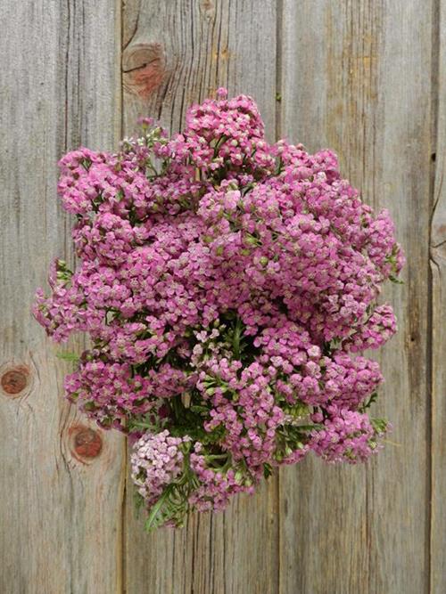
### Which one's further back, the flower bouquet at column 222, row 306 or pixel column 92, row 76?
Pixel column 92, row 76 is further away.

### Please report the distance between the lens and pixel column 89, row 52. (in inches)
I'd say 46.4in.

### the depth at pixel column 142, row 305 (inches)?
35.1in, roughly.

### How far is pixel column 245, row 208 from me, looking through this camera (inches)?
It's 34.3in away.

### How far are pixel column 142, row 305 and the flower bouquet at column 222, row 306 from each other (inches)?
Approximately 2.6in.

